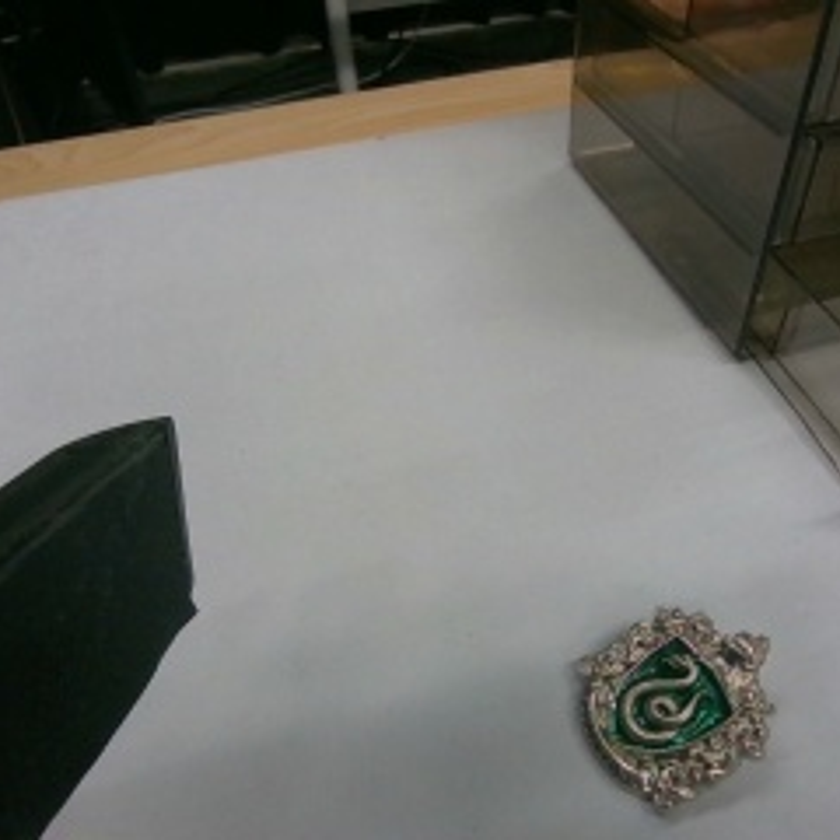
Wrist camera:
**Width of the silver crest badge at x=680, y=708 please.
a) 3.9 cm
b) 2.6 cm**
a)

